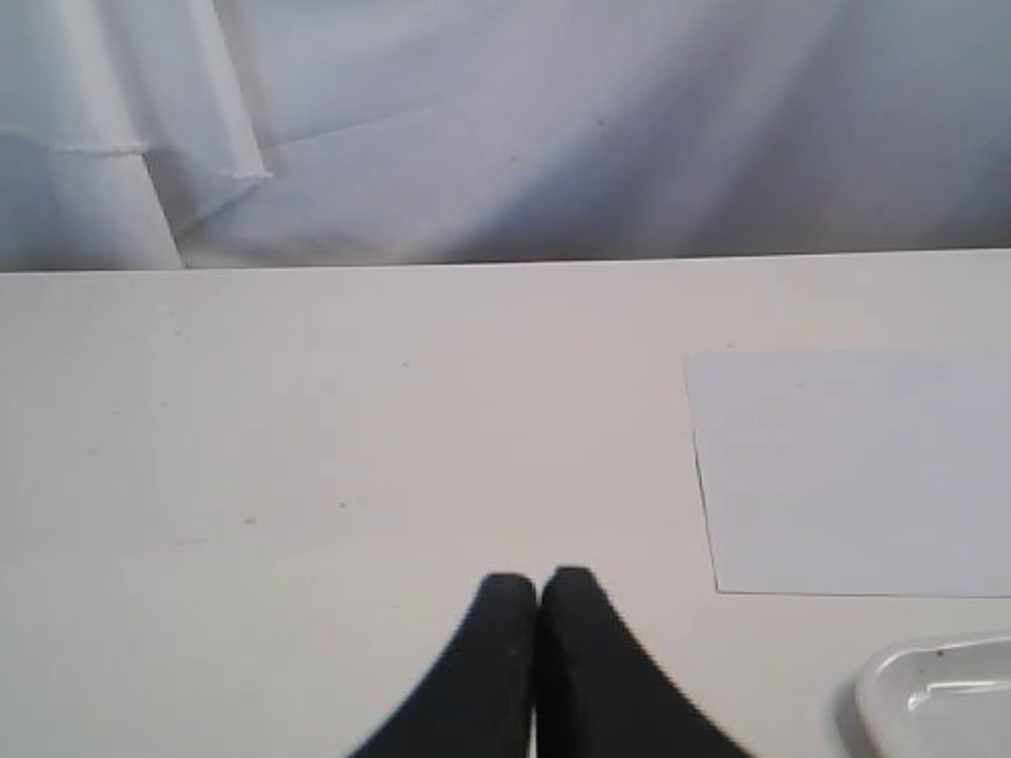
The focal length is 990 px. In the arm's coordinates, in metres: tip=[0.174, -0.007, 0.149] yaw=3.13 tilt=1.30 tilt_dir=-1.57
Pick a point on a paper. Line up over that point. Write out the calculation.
Paper: at (939, 471)
Where the gripper would land: below the picture
Error right in the picture ≈ 0.192 m
Error up in the picture ≈ 0.302 m
Picture right, in the arm's axes = (cos(yaw), sin(yaw)) = (cos(3.13), sin(3.13)) = (-1.000, 0.012)
Picture up, in the arm's axes = (-sin(yaw), cos(yaw)) = (-0.012, -1.000)
Move = error right × picture right + error up × picture up = 0.192 × (-1.000, 0.012) + 0.302 × (-0.012, -1.000) = (-0.196, -0.300) m
Goal = tip + move = (0.174, -0.007) + (-0.196, -0.300) = (-0.022, -0.307) m
Length of the move = √((-0.196)² + (-0.300)²) = 0.358 m
Lined up to begin with (within 0.02 m)? 0.358 ≥ 0.02, so no
